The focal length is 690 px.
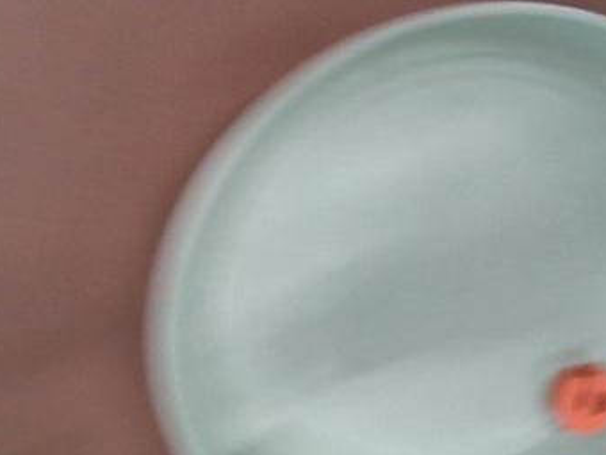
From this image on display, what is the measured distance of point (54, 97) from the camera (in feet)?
0.656

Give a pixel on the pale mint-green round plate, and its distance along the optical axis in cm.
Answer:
(325,275), 21.8 cm

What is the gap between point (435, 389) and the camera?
9.20 inches

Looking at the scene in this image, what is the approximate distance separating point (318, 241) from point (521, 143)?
7.0 centimetres

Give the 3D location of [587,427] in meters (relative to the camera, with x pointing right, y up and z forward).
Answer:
(0.103, -0.072, 0.237)

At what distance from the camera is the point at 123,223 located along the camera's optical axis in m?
0.212

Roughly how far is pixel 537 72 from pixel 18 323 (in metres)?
0.175

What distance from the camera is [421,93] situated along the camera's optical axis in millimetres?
203

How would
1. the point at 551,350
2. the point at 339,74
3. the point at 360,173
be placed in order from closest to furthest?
1. the point at 339,74
2. the point at 360,173
3. the point at 551,350

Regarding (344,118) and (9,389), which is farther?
(9,389)

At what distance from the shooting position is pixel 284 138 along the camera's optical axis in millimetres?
198

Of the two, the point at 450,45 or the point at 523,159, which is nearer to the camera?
the point at 450,45

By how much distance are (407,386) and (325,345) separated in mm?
33

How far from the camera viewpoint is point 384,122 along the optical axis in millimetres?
205

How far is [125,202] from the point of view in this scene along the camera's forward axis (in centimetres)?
21.0

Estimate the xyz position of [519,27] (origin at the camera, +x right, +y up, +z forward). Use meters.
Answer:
(0.059, 0.054, 0.186)

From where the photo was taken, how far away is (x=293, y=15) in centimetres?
19.9

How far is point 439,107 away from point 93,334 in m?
0.128
